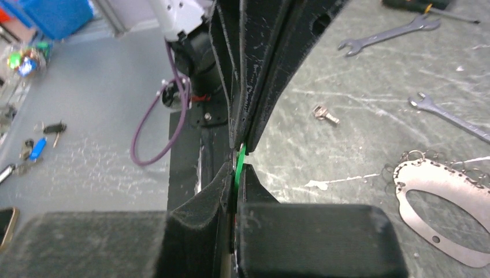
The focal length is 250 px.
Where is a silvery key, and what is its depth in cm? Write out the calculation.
Pixel: (325, 114)
Endpoints: (315, 108), (331, 122)
Size in pixels = sqrt((331 - 315)^2 + (122 - 108)^2) = 21 px
True size ≈ 3.9 cm
Depth = focal length * true size / size in pixels = 250 * 3.9 / 21 = 46.4 cm
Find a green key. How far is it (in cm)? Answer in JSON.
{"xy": [240, 164], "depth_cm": 13.5}
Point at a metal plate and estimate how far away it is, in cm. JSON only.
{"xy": [445, 197], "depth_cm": 35.4}
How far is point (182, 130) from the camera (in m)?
0.477
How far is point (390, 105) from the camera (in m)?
0.446
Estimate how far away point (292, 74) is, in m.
0.121
